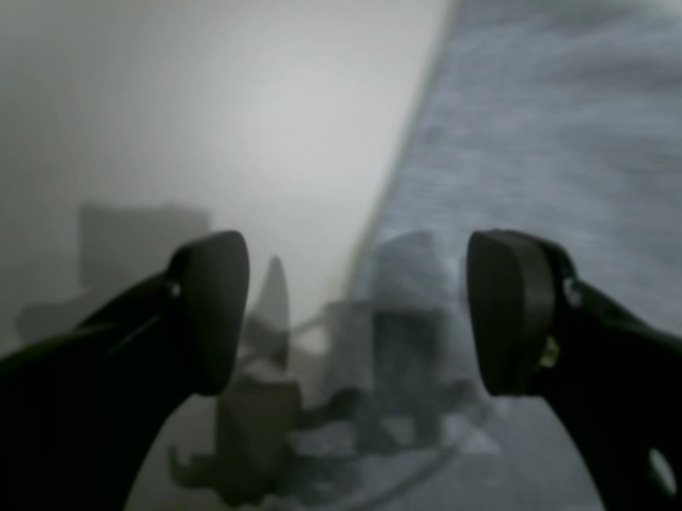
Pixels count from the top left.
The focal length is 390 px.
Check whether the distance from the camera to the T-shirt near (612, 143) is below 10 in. yes
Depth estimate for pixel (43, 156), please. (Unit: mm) 157
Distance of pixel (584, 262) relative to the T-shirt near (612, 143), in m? 0.050
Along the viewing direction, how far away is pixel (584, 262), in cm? 15.0
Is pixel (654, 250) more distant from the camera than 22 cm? no
